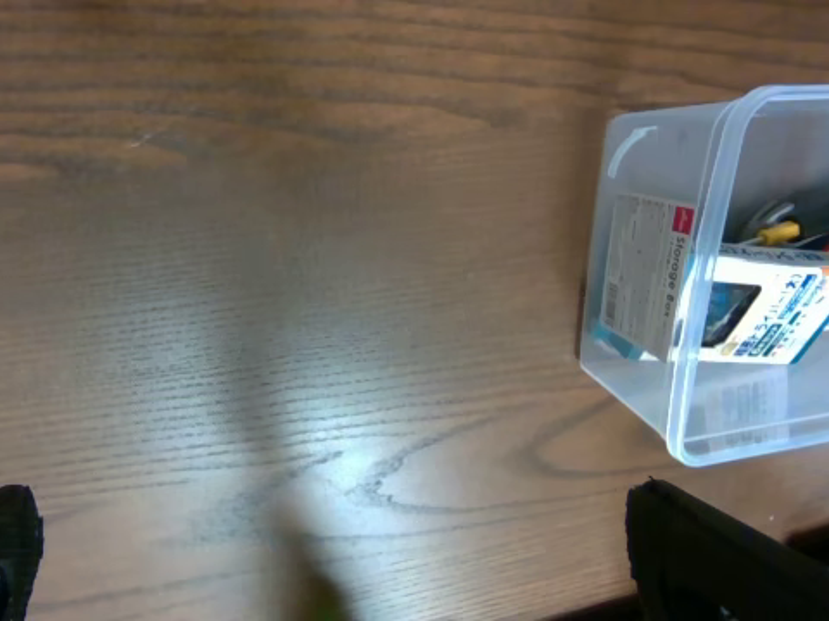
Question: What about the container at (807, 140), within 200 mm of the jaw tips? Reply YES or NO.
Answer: NO

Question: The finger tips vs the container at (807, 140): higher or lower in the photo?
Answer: lower

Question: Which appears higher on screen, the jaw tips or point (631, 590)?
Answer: the jaw tips

